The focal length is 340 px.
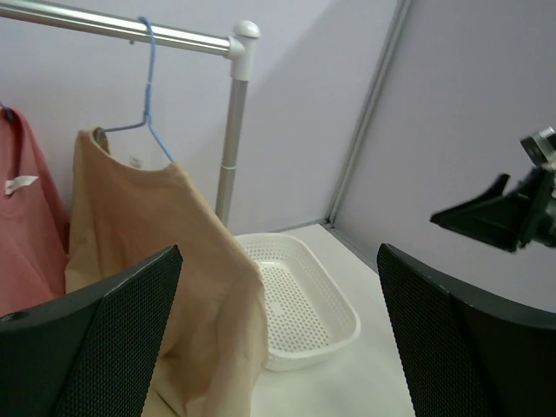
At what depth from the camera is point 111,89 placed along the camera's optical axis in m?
0.586

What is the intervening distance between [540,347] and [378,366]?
0.744 metres

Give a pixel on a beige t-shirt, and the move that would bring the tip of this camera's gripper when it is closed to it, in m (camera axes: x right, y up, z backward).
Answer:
[201,287], offset (-0.086, -0.067, -0.227)

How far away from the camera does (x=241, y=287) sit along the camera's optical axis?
332 millimetres

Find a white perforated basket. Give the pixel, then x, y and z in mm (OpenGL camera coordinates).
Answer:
(352, 317), at (149, -222, -707)

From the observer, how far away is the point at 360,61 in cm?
90.7

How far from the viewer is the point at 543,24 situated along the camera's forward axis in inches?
26.49

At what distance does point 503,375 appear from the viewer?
0.066 m

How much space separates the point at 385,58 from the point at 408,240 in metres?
0.522

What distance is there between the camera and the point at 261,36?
70.1cm

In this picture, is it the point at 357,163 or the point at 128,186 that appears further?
the point at 357,163

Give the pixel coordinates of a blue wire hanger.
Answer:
(148,95)

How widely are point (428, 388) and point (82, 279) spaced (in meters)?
0.586

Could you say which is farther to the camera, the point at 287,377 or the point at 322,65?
the point at 322,65

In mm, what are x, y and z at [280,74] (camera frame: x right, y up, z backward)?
(-2, 315, -779)

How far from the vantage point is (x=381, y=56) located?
36.98 inches

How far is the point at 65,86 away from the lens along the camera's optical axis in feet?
1.783

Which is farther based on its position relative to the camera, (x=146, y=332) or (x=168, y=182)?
(x=168, y=182)

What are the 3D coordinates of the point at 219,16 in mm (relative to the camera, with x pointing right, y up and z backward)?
(-115, 363, -630)

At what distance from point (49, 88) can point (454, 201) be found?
2.966 ft
